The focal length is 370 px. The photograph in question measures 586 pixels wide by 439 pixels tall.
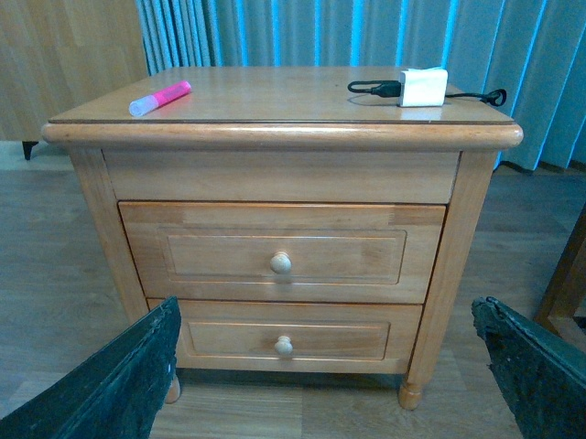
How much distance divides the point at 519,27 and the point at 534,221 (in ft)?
2.252

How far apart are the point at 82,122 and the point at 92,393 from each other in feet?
1.237

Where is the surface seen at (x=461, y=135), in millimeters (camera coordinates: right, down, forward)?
(163, -86, 352)

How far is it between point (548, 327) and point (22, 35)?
1.893 meters

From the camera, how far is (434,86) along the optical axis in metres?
0.395

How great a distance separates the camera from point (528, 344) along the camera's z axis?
80mm

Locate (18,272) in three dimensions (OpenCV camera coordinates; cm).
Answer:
(-75.4, 13.2, 98.9)

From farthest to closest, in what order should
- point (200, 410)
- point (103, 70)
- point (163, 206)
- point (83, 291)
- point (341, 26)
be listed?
point (103, 70) > point (341, 26) > point (83, 291) > point (200, 410) > point (163, 206)

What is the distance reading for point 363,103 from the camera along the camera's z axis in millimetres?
422

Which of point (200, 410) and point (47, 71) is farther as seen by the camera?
point (47, 71)

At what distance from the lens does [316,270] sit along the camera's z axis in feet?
1.508

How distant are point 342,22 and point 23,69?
4.096 ft

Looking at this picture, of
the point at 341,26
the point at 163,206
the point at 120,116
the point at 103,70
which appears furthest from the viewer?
the point at 103,70

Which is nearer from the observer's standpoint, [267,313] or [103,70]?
[267,313]

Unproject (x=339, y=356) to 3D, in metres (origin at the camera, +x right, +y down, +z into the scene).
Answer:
(0.069, 0.201, 0.552)

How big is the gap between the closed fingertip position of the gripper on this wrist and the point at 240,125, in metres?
0.291

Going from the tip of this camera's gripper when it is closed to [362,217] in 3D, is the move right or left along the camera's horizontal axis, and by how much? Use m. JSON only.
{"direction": "right", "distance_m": 0.070}

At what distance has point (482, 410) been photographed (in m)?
0.623

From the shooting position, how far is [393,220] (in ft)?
1.376

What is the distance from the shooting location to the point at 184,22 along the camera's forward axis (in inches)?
47.06

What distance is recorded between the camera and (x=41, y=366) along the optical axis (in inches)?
28.40

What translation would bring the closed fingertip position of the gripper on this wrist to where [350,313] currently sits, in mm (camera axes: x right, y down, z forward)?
(70, 100, 401)

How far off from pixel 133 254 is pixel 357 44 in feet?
3.762

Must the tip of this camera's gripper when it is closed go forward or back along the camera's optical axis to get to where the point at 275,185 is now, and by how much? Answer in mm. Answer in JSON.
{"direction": "forward", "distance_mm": 297}

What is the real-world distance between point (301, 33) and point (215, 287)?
3.553 feet

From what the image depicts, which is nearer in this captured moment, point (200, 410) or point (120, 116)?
point (120, 116)

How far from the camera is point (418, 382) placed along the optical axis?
58.4 centimetres
